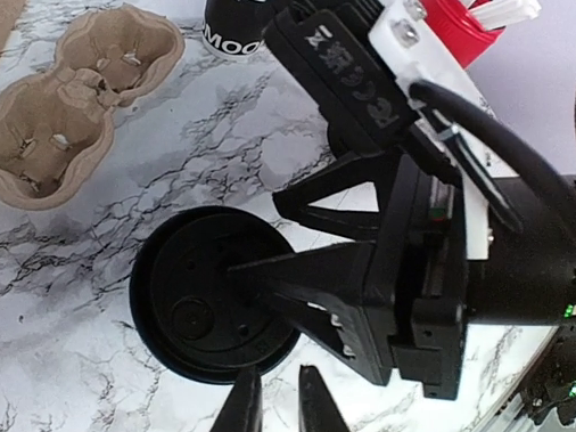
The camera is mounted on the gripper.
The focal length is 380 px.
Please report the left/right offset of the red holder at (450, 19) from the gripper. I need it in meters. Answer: Right by 0.177 meters
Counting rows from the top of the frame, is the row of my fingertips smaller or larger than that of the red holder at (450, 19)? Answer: Larger
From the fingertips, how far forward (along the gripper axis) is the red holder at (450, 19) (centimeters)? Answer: 32.3 centimeters
